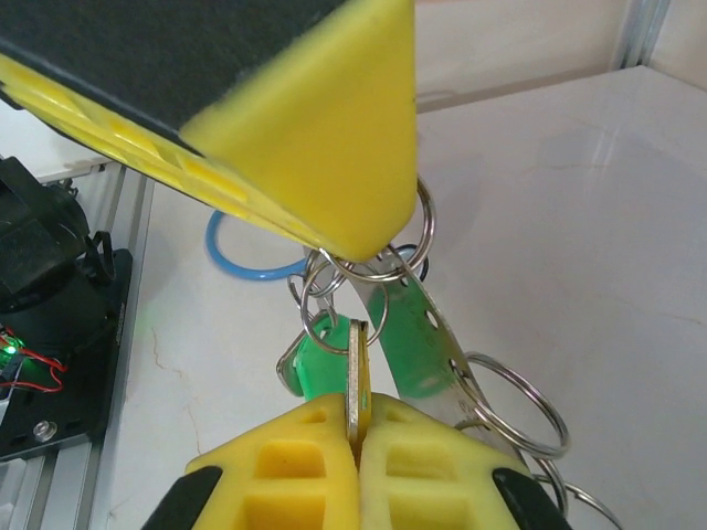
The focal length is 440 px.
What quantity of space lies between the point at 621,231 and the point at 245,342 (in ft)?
1.101

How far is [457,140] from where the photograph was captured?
0.526 meters

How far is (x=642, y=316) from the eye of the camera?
0.314m

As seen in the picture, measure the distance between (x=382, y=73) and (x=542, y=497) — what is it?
0.195ft

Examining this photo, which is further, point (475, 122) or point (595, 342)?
point (475, 122)

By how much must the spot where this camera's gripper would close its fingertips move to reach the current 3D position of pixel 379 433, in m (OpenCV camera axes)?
(0.003, -0.005, -0.020)

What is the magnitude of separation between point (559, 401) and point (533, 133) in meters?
0.358

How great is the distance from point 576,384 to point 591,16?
1.934ft

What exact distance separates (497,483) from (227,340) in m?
0.304

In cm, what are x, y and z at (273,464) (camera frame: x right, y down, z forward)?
(-1.3, 3.3, 7.2)

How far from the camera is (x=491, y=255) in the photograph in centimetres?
37.6

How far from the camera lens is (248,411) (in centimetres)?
29.3

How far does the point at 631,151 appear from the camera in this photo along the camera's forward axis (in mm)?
470

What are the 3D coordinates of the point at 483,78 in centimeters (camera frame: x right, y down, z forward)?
(19.6, -27.7, 64.1)

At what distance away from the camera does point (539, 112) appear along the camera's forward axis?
558 millimetres

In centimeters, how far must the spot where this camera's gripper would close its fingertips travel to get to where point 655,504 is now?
22.8

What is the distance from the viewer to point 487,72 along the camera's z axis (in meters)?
0.637

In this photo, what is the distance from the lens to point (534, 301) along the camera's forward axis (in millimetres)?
335

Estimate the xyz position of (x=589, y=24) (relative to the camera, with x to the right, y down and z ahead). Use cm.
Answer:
(34.8, -35.1, 62.8)

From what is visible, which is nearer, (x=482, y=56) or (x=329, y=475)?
(x=329, y=475)

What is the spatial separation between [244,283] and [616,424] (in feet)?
0.966

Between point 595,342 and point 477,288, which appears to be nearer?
point 595,342

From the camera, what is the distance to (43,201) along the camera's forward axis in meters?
0.268

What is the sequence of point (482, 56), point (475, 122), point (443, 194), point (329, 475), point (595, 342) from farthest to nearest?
point (482, 56)
point (475, 122)
point (443, 194)
point (595, 342)
point (329, 475)

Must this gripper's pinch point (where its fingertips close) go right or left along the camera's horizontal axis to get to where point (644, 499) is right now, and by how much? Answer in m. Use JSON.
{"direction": "right", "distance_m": 0.155}

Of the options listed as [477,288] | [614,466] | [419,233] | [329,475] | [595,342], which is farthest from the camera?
[419,233]

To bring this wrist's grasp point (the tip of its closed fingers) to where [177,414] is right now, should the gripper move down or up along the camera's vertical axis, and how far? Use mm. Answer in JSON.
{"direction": "down", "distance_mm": 69}
